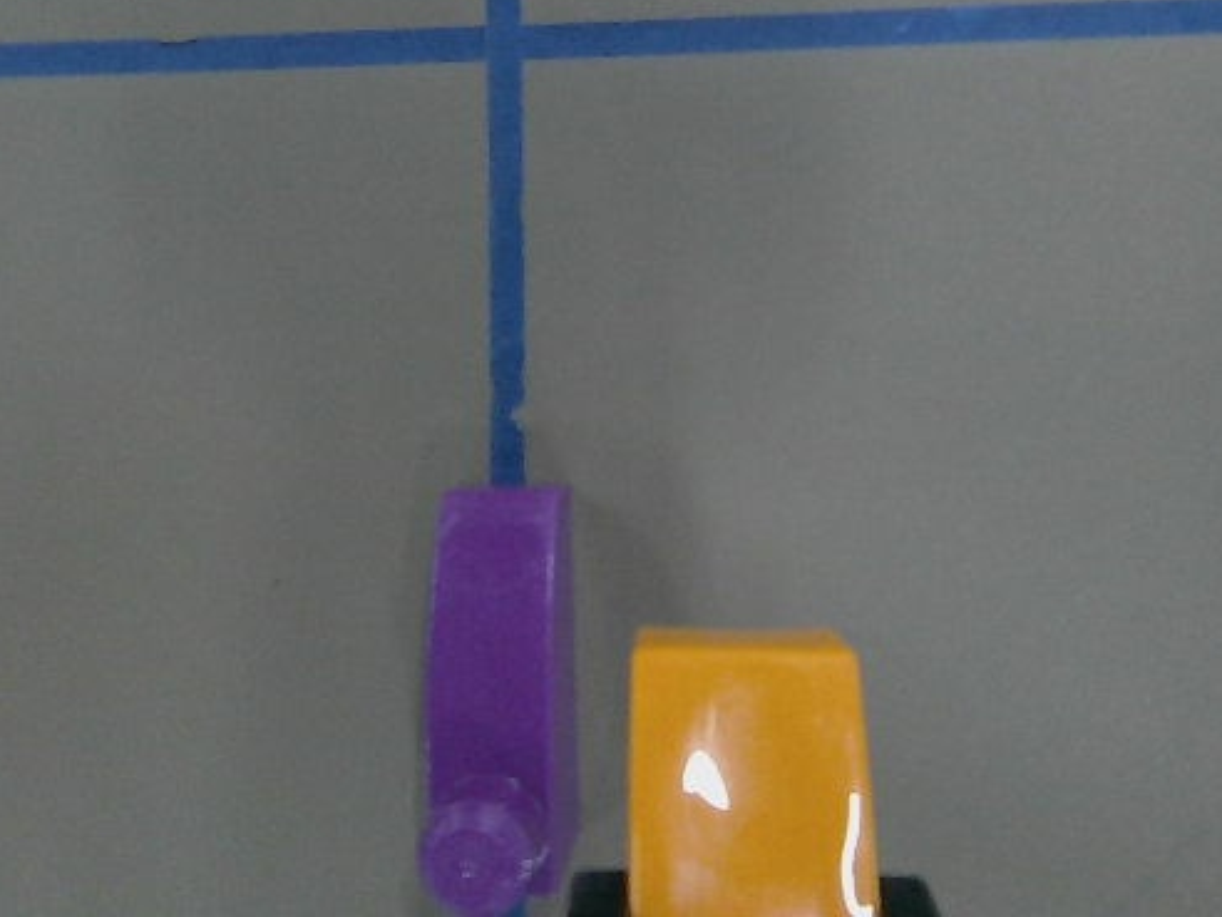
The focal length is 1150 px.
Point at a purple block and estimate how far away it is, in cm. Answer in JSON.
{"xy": [500, 674], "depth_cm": 27.0}
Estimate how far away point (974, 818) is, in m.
0.298
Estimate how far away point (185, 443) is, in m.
0.322
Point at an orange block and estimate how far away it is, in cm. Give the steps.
Position in the image: (748, 741)
Endpoints: (632, 772), (868, 772)
Size in the image = 868 - 632 = 236 px
Actual size ≈ 3.1 cm
Distance = focal length · actual size / size in the image = 1150 · 3.1 / 236 = 15.1 cm
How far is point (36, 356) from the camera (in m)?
0.327
